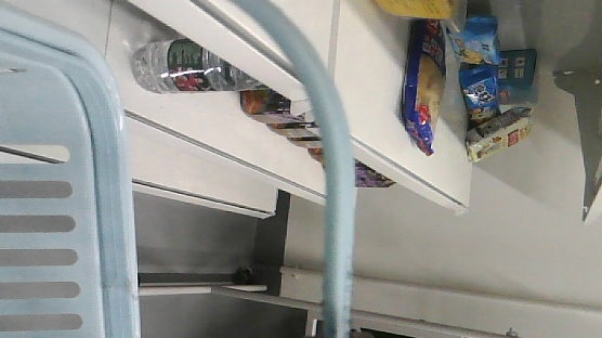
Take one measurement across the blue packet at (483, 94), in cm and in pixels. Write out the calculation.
Real span: about 7.5 cm
Edges: (463, 96), (497, 94)
Span in the image = sqrt((497 - 463)^2 + (96 - 94)^2) = 34 px
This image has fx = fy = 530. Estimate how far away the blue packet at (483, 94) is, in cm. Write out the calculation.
Depth = focal length * real span / span in the image = 530 * 7.5 / 34 = 116.9 cm
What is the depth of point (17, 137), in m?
0.252
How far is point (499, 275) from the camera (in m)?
1.474
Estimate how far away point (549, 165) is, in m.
1.433
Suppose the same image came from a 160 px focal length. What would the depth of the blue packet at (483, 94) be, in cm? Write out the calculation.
Depth = focal length * real span / span in the image = 160 * 7.5 / 34 = 35.3 cm
